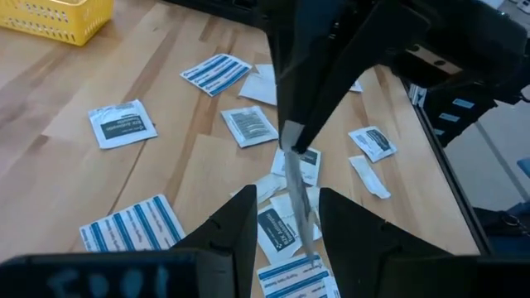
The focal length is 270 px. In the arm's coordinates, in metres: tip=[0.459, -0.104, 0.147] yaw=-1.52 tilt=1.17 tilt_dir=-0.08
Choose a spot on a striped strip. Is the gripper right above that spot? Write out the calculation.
Striped strip: at (138, 211)
Going straight down, the gripper lands at: (230, 297)
Offset right in the picture ≈ -0.082 m
Offset up in the picture ≈ 0.056 m
Picture right, in the arm's axes = (cos(yaw), sin(yaw)) = (cos(-1.52), sin(-1.52)) = (0.051, -0.999)
Picture up, in the arm's axes = (-sin(yaw), cos(yaw)) = (0.999, 0.051)
Move = offset right × picture right + offset up × picture up = -0.082 × (0.051, -0.999) + 0.056 × (0.999, 0.051) = (0.052, 0.085) m
Target = tip + move = (0.459, -0.104) + (0.052, 0.085) = (0.511, -0.019) m
Distance to move = √(0.052² + 0.085²) = 0.100 m
Lined up (within 0.02 m)? 0.100 ≥ 0.02, so no
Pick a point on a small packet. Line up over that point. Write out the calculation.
Small packet: at (368, 137)
Going straight down, the gripper lands at: (230, 297)
Offset right in the picture ≈ 0.158 m
Offset up in the picture ≈ 0.202 m
Picture right, in the arm's axes = (cos(yaw), sin(yaw)) = (cos(-1.52), sin(-1.52)) = (0.051, -0.999)
Picture up, in the arm's axes = (-sin(yaw), cos(yaw)) = (0.999, 0.051)
Move = offset right × picture right + offset up × picture up = 0.158 × (0.051, -0.999) + 0.202 × (0.999, 0.051) = (0.210, -0.148) m
Target = tip + move = (0.459, -0.104) + (0.210, -0.148) = (0.669, -0.252) m
Distance to move = √(0.210² + (-0.148)²) = 0.257 m
Lined up before moving (within 0.02 m)? 0.257 ≥ 0.02, so no
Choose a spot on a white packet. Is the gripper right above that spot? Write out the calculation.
White packet: at (120, 121)
Going straight down, the gripper lands at: (230, 297)
Offset right in the picture ≈ -0.130 m
Offset up in the picture ≈ 0.147 m
Picture right, in the arm's axes = (cos(yaw), sin(yaw)) = (cos(-1.52), sin(-1.52)) = (0.051, -0.999)
Picture up, in the arm's axes = (-sin(yaw), cos(yaw)) = (0.999, 0.051)
Move = offset right × picture right + offset up × picture up = -0.130 × (0.051, -0.999) + 0.147 × (0.999, 0.051) = (0.140, 0.137) m
Target = tip + move = (0.459, -0.104) + (0.140, 0.137) = (0.599, 0.033) m
Distance to move = √(0.140² + 0.137²) = 0.196 m
Lined up (within 0.02 m)? 0.196 ≥ 0.02, so no
